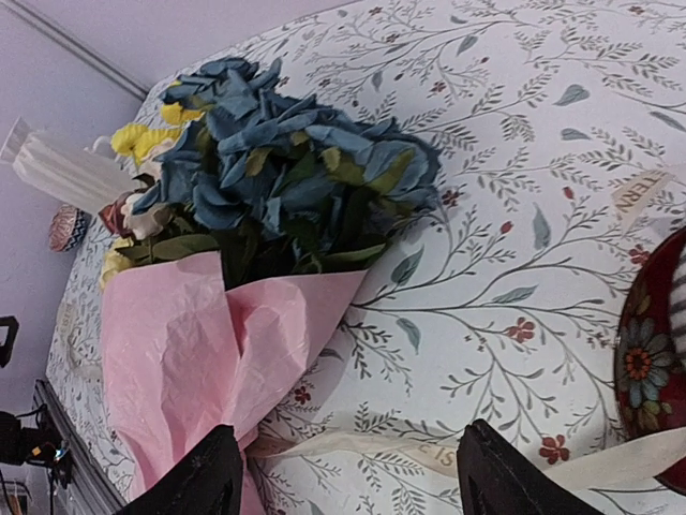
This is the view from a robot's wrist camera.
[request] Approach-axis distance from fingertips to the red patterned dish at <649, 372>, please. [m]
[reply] Looks like 0.04 m.
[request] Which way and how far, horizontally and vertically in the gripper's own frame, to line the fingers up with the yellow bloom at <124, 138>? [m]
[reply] The alignment correction needed for the yellow bloom at <124, 138> in the tool frame is 0.25 m to the left and 0.06 m up.
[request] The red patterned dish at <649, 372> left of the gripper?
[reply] No
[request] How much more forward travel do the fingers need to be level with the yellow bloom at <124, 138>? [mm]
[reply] Still 306 mm.
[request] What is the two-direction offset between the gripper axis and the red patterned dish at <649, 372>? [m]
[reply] Shift 0.17 m to the right and 0.03 m down.
